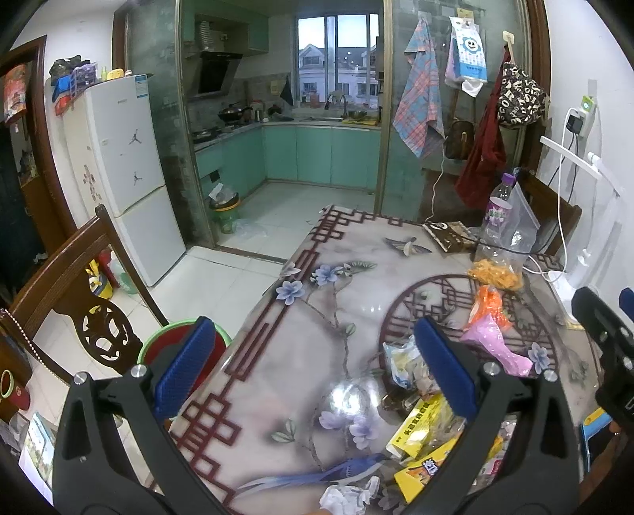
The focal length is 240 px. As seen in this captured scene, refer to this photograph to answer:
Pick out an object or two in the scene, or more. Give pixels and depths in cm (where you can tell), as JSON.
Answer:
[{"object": "wooden chair", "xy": [75, 277]}, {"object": "green-rimmed red bin", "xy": [156, 347]}, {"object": "fridge", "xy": [122, 178], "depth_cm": 109.9}, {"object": "pink bag", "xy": [493, 346], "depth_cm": 31.3}]

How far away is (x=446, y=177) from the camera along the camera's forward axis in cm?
102.2

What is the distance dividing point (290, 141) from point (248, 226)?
1.167 m

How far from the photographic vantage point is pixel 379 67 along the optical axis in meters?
2.204

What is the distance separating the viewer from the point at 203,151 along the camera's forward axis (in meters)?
1.765

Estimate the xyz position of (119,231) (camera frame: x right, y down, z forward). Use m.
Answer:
(-1.284, -0.112, 1.205)

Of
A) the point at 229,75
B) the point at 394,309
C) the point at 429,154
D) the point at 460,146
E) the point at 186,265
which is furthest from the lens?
the point at 229,75

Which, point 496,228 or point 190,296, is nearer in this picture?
point 496,228

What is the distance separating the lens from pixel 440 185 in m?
1.051

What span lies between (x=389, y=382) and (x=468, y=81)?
1.048m

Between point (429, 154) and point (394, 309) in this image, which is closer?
point (394, 309)

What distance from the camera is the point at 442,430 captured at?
21.4cm

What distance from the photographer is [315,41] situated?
2.272 meters

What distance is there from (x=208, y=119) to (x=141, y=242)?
5.621 ft

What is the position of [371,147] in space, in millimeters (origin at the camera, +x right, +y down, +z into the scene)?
(586, -1053, 2351)

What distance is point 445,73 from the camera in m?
0.722

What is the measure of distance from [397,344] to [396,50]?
1.105 meters

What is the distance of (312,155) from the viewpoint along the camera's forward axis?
262.0cm
